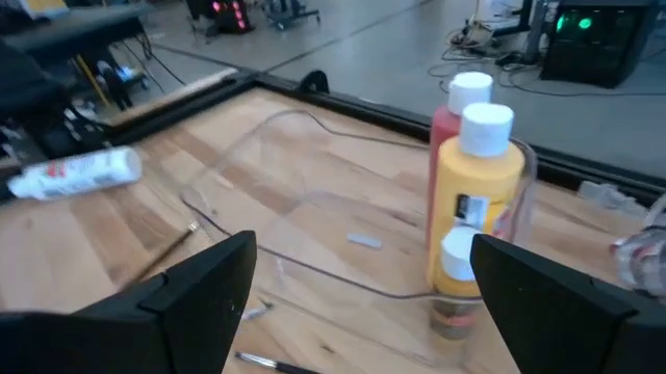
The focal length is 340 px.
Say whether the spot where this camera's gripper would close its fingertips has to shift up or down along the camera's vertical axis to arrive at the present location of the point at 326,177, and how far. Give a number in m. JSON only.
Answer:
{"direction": "up", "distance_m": 0.034}

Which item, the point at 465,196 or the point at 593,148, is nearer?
the point at 465,196

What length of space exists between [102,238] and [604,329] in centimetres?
48.1

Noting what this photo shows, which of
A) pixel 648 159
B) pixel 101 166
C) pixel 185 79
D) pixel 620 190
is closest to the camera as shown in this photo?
pixel 620 190

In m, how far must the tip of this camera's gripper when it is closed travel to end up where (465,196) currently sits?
0.118

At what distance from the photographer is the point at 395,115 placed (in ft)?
1.701

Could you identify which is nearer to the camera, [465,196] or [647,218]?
[465,196]

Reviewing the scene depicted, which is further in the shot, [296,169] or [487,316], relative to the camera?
[296,169]

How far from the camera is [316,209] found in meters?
0.400

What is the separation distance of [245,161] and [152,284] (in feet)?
1.471

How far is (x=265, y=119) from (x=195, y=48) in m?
4.502

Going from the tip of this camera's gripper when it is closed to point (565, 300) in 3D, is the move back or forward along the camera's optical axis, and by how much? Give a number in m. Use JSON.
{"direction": "back", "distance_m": 0.040}

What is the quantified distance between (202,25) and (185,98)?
5.050 meters

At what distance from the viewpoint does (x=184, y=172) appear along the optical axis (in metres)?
0.502

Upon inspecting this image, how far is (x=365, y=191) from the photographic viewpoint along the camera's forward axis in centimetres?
41.4

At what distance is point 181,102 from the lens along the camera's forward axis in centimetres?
68.7

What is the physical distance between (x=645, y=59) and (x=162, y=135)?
3.263m

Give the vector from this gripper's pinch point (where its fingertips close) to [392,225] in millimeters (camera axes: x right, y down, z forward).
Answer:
(54, 22, 255)

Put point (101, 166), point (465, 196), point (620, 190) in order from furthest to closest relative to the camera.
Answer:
point (101, 166) → point (620, 190) → point (465, 196)

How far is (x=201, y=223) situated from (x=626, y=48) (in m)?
2.717

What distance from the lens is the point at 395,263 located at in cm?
32.4

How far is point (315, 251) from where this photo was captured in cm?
34.9

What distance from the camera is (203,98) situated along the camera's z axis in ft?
2.246

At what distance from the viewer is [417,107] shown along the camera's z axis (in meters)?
2.405

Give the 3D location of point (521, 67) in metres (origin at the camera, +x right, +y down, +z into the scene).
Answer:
(1.482, -0.956, 2.631)

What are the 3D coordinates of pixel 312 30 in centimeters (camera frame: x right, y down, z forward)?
(-26.0, -205.4, 437.2)

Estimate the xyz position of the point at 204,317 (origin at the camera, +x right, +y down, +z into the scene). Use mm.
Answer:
(-28, 28, 73)
